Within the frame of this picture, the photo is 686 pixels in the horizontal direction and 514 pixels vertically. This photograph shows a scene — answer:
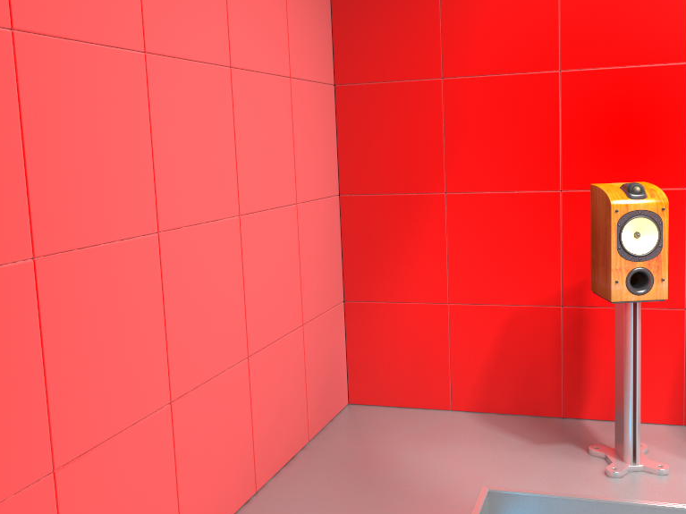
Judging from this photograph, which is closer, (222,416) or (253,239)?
(222,416)

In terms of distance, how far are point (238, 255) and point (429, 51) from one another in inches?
53.0

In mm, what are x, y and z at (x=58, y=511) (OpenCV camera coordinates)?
(-664, 595, 1890)

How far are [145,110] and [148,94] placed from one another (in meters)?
0.05

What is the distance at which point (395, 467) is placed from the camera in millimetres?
3027

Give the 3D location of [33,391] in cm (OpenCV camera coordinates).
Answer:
(-69, 30, 181)

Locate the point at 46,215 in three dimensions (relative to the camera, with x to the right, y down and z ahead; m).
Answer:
(-0.68, -0.09, 1.84)

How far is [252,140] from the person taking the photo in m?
2.82

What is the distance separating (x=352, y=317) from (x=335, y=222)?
46 cm

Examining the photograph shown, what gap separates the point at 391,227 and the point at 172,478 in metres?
1.64

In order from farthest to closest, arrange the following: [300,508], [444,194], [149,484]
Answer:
[444,194] > [300,508] > [149,484]

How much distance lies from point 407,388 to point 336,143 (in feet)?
3.87

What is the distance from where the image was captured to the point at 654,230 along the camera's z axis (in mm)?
2728

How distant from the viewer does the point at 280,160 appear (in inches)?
120

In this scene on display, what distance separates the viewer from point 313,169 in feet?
11.0

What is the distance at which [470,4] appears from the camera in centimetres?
334

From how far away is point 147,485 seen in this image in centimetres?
223

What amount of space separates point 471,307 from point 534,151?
0.74 metres

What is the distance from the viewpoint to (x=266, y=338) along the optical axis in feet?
9.64

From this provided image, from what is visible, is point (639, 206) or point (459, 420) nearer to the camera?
point (639, 206)

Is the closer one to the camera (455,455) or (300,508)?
(300,508)

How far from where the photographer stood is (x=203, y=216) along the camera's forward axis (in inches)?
98.7

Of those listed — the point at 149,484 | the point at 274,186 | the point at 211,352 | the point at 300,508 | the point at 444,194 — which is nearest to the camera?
the point at 149,484
